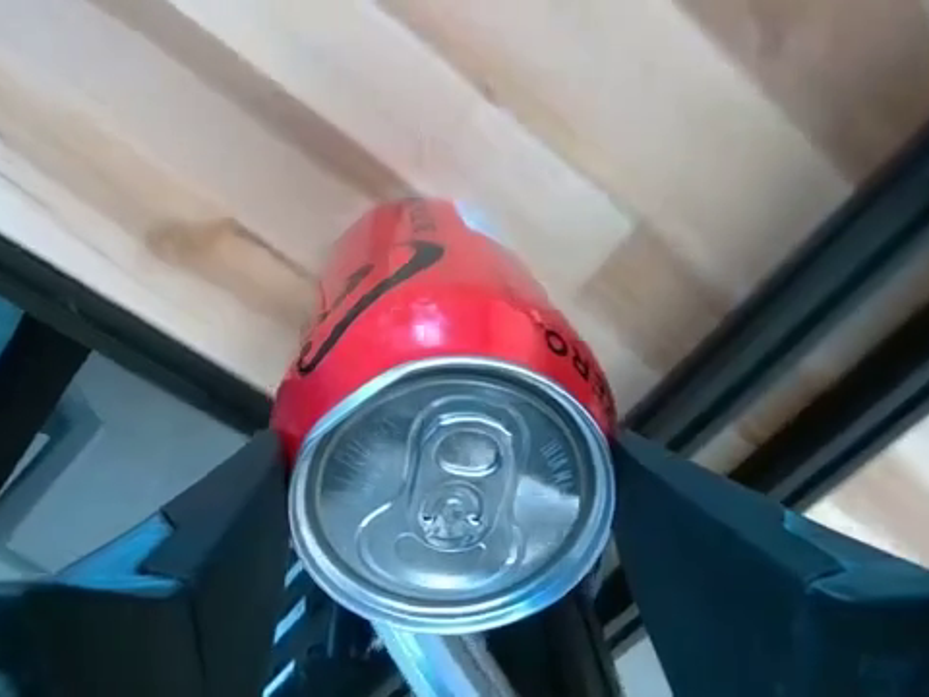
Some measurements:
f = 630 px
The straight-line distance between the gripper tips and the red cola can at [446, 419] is 0.02 metres.
